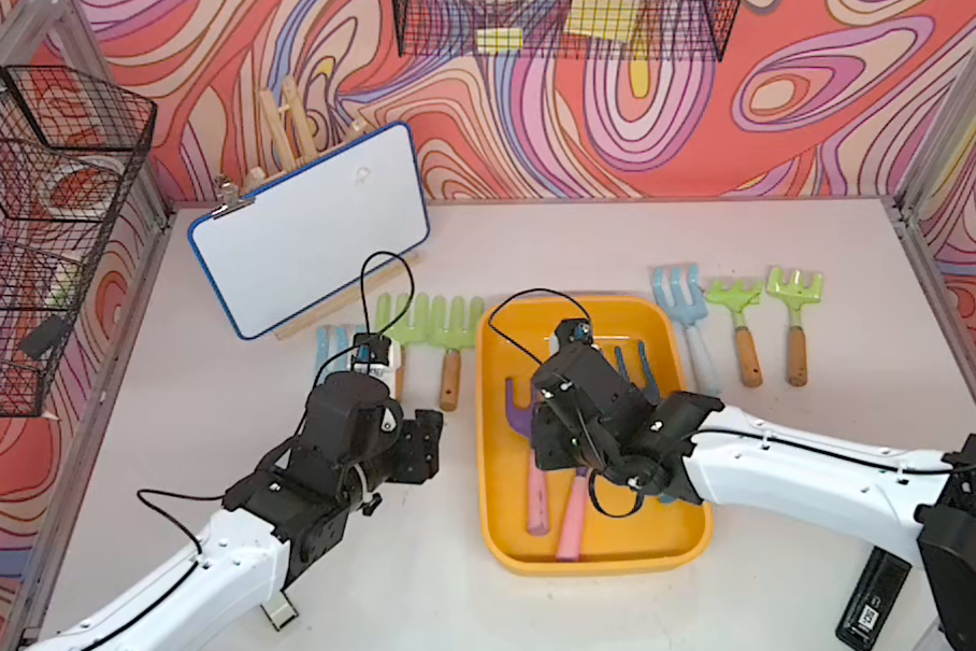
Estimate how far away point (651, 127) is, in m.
1.17
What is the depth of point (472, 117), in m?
1.16
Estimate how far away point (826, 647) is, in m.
0.83
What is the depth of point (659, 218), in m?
1.22
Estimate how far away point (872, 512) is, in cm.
49.5
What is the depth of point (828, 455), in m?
0.54
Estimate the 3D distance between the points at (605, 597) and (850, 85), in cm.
77.2
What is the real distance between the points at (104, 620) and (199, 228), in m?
0.49
